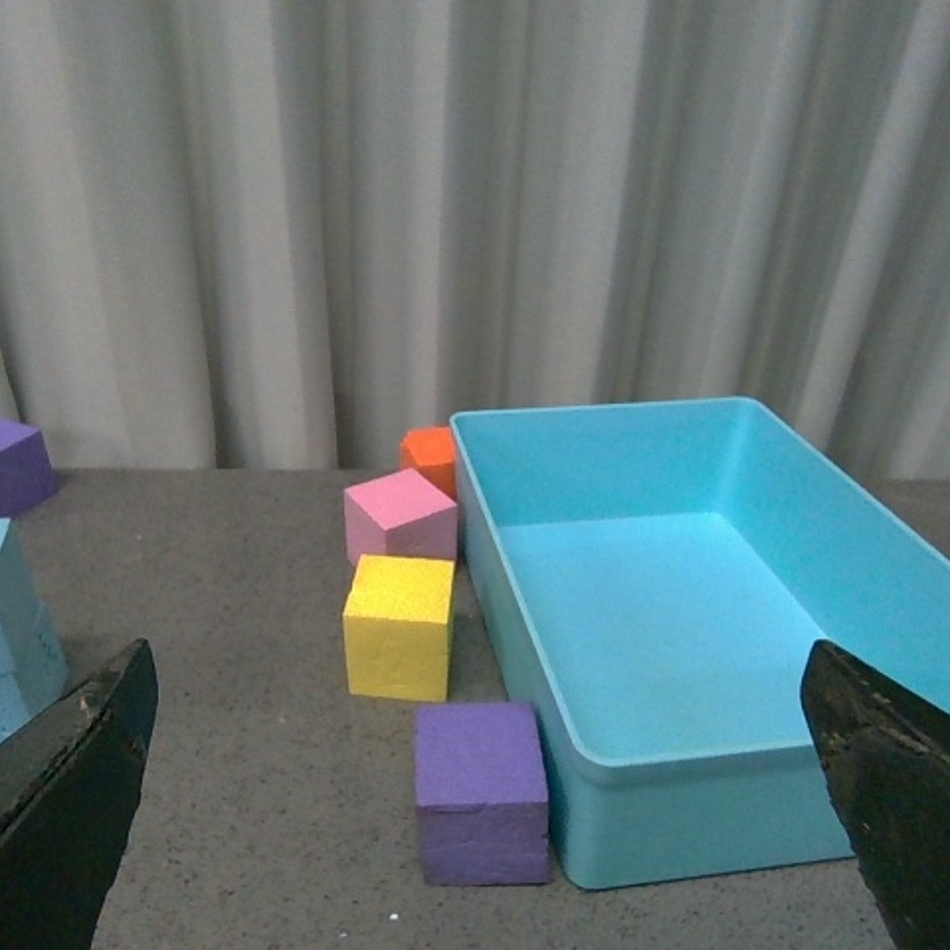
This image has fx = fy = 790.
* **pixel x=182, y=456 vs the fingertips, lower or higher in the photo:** higher
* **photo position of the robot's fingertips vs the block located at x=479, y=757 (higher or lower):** higher
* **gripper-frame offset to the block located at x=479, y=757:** right 29 millimeters; down 219 millimeters; forward 174 millimeters
